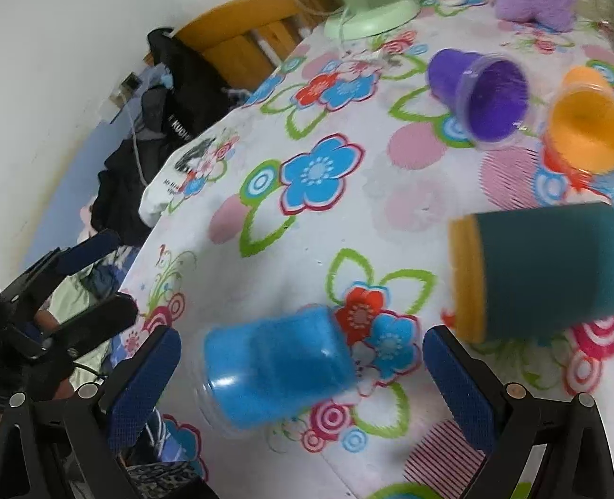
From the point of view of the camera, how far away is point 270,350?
13.8 cm

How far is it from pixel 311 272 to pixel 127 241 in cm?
100.7

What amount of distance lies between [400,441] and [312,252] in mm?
151

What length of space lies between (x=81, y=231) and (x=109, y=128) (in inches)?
18.90

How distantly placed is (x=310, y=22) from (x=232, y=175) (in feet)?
1.453

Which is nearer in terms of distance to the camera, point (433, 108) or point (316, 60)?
point (433, 108)

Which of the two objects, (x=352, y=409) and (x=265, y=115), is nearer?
(x=352, y=409)

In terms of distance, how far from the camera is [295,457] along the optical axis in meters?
0.162

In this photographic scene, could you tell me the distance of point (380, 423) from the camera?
150 mm

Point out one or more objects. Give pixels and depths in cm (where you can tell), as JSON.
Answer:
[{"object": "orange cup", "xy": [588, 129]}, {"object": "blue cup", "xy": [276, 366], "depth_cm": 13.5}, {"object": "purple cup", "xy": [481, 98], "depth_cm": 19.0}]

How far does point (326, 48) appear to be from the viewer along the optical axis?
382 millimetres

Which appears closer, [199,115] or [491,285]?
[491,285]

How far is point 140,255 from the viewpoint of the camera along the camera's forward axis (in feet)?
1.215

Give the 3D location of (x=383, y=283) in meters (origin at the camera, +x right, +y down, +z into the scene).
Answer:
(0.051, 0.023, 0.190)

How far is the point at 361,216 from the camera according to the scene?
221mm

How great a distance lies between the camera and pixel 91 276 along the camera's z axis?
0.987 metres

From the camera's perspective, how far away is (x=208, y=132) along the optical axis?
0.696 metres

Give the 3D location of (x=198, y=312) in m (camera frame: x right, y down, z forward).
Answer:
(-0.104, 0.061, 0.263)
